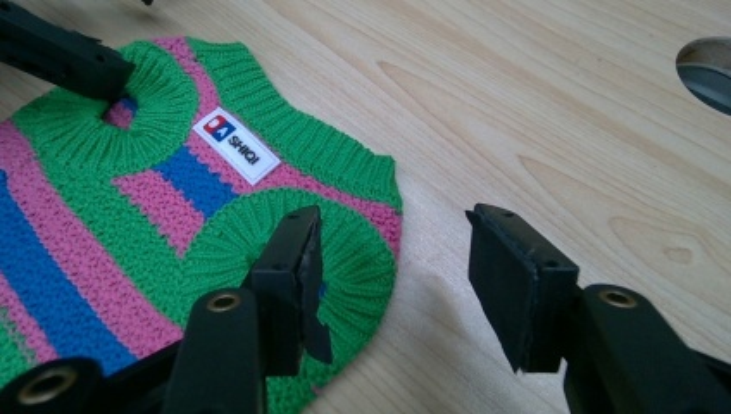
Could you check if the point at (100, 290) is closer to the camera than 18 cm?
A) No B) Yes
B

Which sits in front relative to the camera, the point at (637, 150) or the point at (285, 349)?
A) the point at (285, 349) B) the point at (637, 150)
A

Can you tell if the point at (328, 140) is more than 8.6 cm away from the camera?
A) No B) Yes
B

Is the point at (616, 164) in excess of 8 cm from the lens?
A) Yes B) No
A

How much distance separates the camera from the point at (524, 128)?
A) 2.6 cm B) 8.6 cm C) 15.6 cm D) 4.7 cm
C

